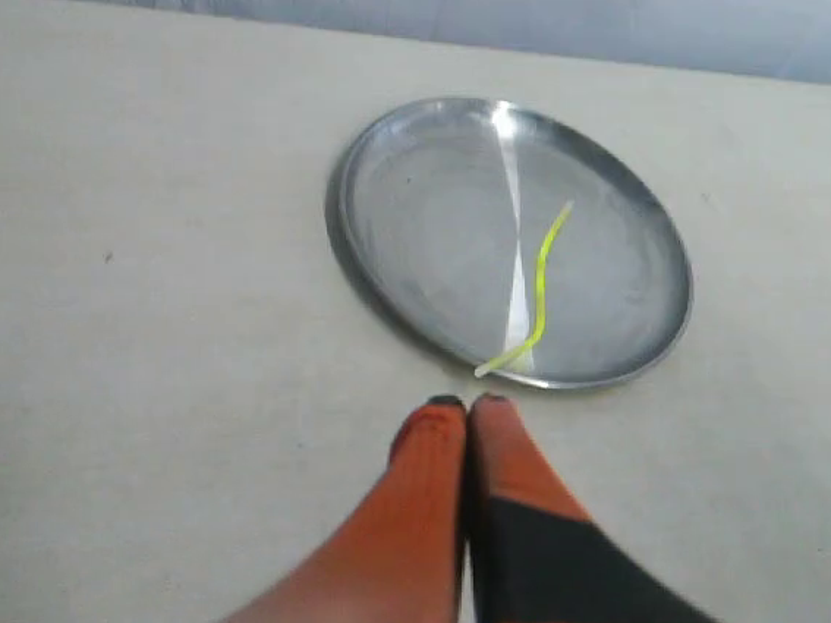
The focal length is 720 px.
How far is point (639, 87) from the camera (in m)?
0.689
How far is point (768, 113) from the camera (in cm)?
73.4
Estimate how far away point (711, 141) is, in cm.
66.6
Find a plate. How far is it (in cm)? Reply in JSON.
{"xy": [452, 188], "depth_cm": 51.4}
